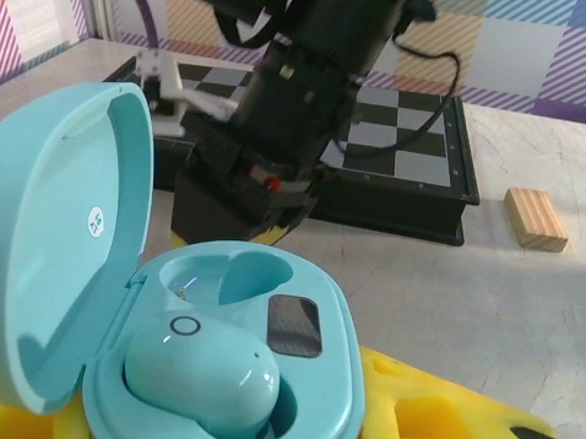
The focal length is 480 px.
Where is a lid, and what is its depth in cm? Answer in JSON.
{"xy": [49, 220], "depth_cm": 7.3}
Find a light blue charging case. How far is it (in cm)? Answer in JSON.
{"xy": [47, 296], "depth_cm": 7.2}
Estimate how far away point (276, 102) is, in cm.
25.4
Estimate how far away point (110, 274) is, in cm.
9.2
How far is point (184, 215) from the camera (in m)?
0.278
